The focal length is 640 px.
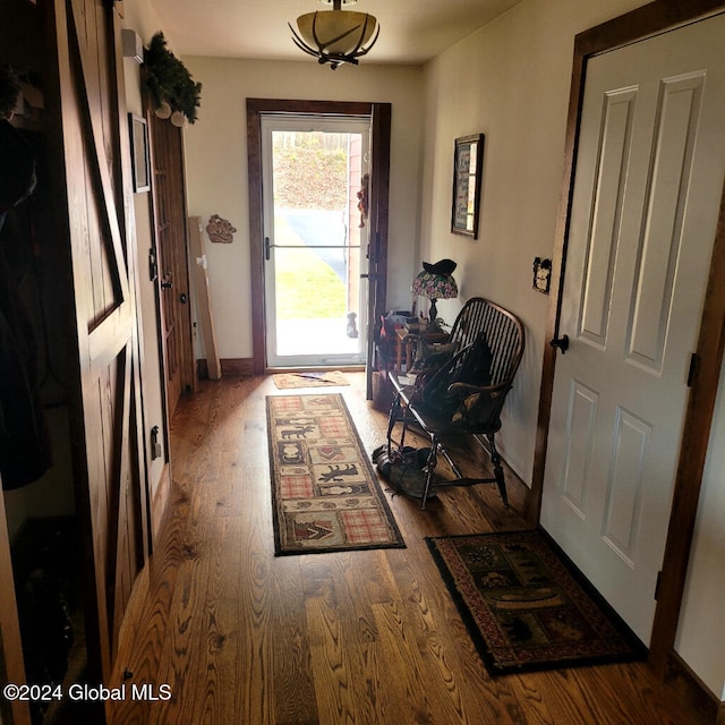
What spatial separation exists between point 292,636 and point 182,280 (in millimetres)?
2957

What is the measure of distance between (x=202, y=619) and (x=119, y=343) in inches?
40.1

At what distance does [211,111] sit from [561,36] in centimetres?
283

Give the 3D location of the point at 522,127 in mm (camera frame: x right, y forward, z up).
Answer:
(768, 3076, 1127)

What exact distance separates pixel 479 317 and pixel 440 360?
33cm

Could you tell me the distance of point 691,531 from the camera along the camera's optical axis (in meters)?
1.86

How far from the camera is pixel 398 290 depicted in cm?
521

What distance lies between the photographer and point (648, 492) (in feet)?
6.81

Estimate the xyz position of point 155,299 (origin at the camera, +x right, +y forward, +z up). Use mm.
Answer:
(-1012, 3141, 308)

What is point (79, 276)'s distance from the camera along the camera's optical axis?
161 centimetres

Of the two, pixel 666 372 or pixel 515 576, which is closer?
pixel 666 372

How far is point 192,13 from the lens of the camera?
3367mm

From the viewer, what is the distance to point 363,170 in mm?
4930

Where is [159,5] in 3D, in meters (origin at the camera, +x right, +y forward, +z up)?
(-1.03, 3.24, 1.80)

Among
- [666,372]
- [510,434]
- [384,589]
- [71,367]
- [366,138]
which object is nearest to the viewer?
[71,367]

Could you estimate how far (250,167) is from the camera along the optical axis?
479 cm

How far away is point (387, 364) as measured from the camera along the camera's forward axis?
4293 millimetres

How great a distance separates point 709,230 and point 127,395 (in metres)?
1.84

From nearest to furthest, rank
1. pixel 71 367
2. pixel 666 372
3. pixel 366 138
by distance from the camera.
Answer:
pixel 71 367
pixel 666 372
pixel 366 138

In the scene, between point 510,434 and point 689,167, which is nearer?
point 689,167

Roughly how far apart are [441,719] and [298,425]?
244 centimetres

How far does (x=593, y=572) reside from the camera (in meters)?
2.45
